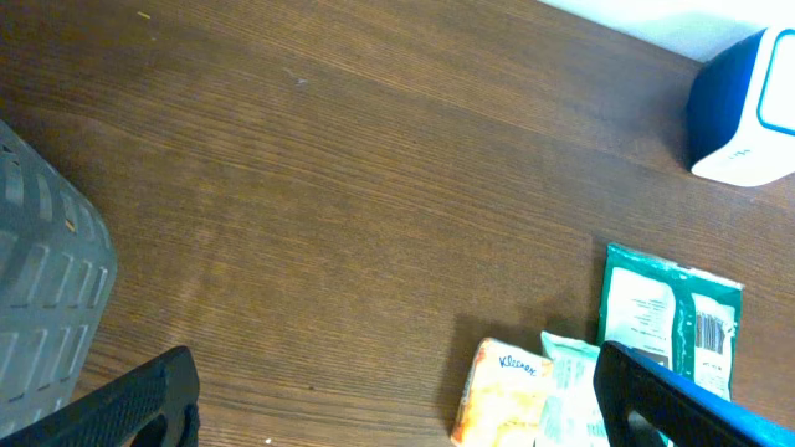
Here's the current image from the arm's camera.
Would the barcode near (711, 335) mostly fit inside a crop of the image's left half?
No.

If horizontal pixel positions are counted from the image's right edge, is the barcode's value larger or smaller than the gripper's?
Smaller.

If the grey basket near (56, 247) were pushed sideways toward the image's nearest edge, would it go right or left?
Left.

